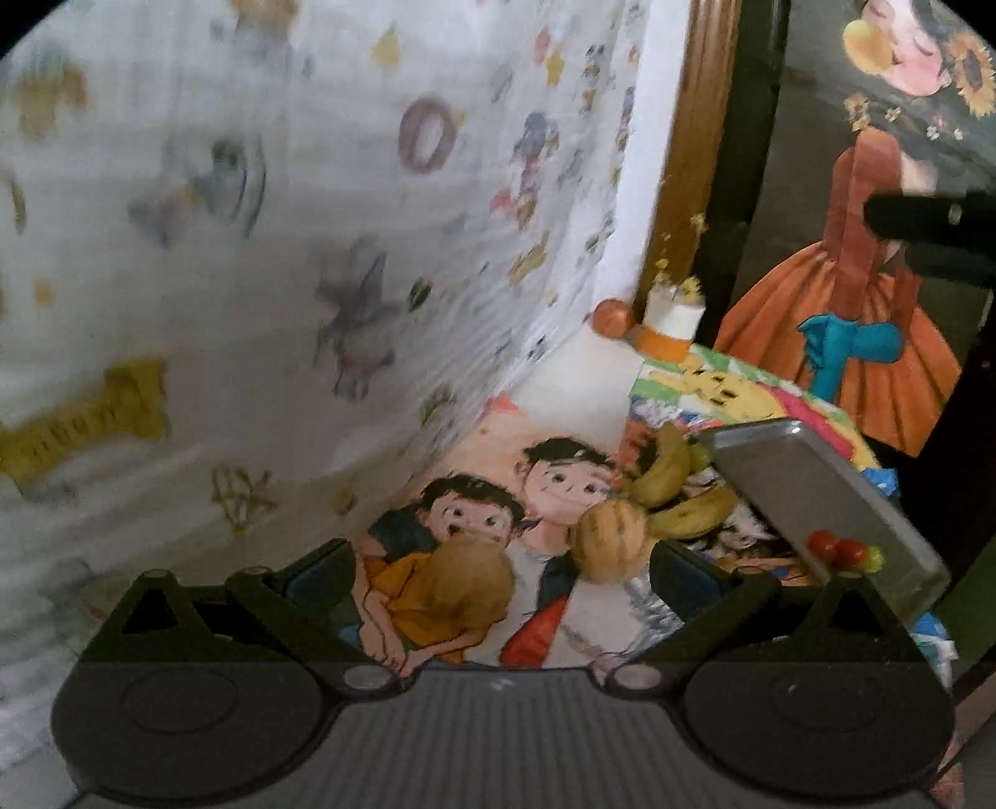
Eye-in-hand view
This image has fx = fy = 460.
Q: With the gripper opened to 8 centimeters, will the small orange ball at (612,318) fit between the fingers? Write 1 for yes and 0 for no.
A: 1
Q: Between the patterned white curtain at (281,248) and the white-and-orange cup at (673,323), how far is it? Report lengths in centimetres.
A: 55.9
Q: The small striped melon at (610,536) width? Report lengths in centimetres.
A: 5.0
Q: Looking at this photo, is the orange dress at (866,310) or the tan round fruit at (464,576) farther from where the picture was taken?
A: orange dress
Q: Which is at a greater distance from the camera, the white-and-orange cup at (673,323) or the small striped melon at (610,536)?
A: white-and-orange cup
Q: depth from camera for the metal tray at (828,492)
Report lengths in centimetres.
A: 39.9
